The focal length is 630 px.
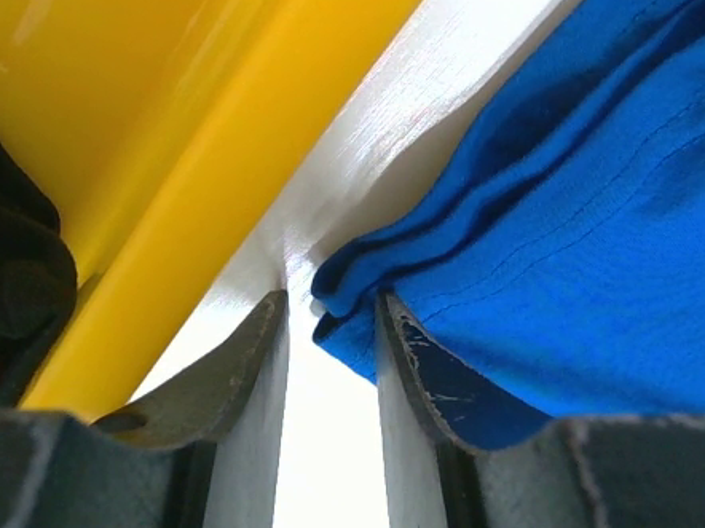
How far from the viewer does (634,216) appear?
14.8cm

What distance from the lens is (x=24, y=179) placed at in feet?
0.41

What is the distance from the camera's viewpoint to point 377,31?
0.07m

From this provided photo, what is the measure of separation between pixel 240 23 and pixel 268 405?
71mm

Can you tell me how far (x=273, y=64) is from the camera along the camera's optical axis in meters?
0.07

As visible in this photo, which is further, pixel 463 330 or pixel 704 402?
pixel 704 402

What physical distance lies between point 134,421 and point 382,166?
0.08 m

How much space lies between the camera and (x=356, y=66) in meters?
0.07

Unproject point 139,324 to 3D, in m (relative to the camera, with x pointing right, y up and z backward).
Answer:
(-0.027, -0.008, -0.080)

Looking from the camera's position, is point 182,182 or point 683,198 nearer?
point 182,182

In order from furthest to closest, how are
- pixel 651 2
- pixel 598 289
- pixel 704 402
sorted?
1. pixel 704 402
2. pixel 598 289
3. pixel 651 2

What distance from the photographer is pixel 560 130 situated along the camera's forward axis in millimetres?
136

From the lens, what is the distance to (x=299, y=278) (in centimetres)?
14.9

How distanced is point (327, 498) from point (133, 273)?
133 millimetres

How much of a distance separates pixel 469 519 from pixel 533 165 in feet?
0.33

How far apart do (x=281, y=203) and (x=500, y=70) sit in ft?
0.18

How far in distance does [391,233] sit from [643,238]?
0.06 metres

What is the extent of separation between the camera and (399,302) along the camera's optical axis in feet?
0.46

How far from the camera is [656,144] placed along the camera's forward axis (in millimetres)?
139

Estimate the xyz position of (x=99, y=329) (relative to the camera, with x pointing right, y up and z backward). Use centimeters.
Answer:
(-3.2, -0.8, -7.9)

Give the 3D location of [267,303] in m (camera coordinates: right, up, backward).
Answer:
(-0.019, -0.009, -0.137)

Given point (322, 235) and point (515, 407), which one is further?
point (322, 235)

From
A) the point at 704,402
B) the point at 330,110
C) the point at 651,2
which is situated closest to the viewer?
the point at 330,110
